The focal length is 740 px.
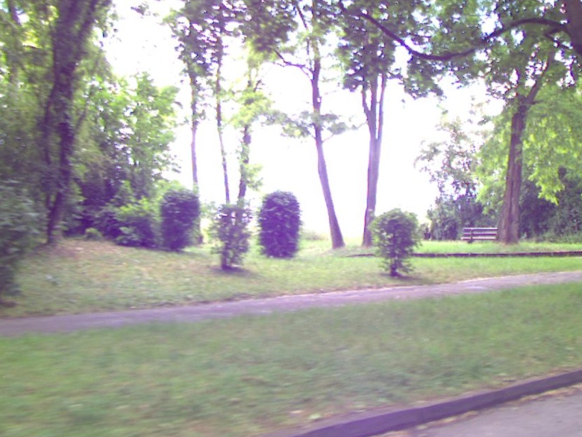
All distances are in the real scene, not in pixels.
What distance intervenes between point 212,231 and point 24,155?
5.41m

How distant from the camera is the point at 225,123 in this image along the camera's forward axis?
1428 inches

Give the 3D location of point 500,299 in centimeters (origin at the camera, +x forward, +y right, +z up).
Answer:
(1041, 291, -108)

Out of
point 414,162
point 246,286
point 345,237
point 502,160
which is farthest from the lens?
point 414,162

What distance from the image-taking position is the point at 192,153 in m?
38.4

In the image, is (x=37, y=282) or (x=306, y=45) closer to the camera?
(x=37, y=282)

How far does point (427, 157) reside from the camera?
172 feet

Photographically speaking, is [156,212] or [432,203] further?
[432,203]

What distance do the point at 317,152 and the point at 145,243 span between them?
45.3 ft

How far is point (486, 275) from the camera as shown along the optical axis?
1672cm

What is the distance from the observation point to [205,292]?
1267cm

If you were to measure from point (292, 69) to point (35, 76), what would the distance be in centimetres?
2286

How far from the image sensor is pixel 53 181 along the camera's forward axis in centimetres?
1636

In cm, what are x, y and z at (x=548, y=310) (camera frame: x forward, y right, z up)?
(918, 315, -108)

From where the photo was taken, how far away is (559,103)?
88.1ft

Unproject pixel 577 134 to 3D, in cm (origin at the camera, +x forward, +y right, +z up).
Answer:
(2740, 1054, 296)

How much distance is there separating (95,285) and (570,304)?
770cm

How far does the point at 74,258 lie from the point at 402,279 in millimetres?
6919

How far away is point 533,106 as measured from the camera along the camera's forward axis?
27.8m

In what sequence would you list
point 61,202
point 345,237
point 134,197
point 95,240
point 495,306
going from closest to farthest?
point 495,306, point 61,202, point 95,240, point 134,197, point 345,237

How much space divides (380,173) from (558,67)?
52.1ft

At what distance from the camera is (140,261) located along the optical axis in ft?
51.6

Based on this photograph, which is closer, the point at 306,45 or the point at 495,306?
the point at 495,306
